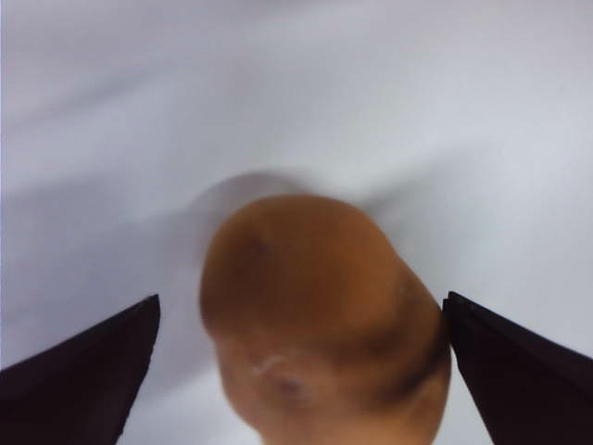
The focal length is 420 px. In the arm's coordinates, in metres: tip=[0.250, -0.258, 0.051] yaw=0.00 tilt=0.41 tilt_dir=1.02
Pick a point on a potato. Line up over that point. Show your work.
Potato: pixel (320, 320)
Spot straight below the gripper: (303, 308)
Gap right in the picture ≈ -0.003 m
Gap up in the picture ≈ 0.004 m
Picture right, in the arm's axes = (cos(yaw), sin(yaw)) = (cos(0.00), sin(0.00)) = (1.000, 0.000)
Picture up, in the arm's axes = (-sin(yaw), cos(yaw)) = (0.000, 1.000)
Move = gap right * picture right + gap up * picture up = -0.003 * (1.000, 0.000) + 0.004 * (0.000, 1.000) = (-0.003, 0.004) m
New position = tip + move = (0.250, -0.258) + (-0.003, 0.004) = (0.247, -0.254) m
Distance to move = sqrt((-0.003)^2 + 0.004^2) = 0.005 m
Lined up already (within 0.02 m)? 0.005 < 0.02, so yes
